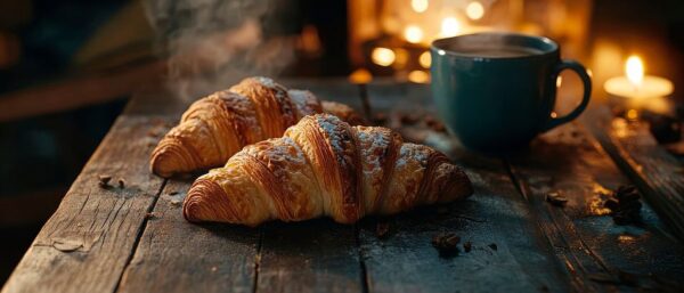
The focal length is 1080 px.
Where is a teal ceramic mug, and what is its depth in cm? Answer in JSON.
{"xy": [499, 88], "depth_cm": 71.7}
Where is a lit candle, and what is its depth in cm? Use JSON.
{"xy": [640, 87], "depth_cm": 99.2}
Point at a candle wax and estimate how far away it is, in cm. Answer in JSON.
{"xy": [641, 89], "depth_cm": 99.0}
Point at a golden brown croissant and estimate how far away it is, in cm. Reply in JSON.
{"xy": [325, 176], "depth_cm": 62.7}
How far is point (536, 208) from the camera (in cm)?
66.4
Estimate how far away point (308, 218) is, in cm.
63.2
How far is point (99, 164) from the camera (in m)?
0.720
